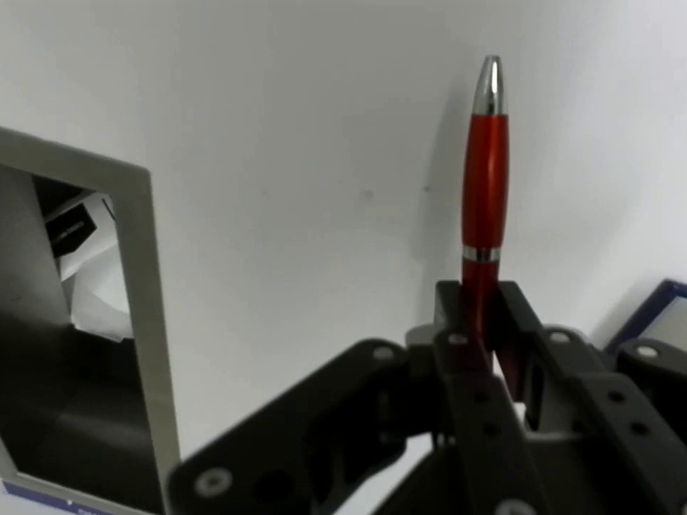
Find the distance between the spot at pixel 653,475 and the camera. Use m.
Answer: 0.073 m.
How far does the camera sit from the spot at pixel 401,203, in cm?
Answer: 19.7 cm.
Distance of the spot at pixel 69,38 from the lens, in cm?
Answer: 19.3 cm.
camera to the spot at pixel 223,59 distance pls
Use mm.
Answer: 181 mm.
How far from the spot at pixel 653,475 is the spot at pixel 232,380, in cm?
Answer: 24.6 cm.
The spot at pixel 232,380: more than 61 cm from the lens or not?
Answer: Nope.
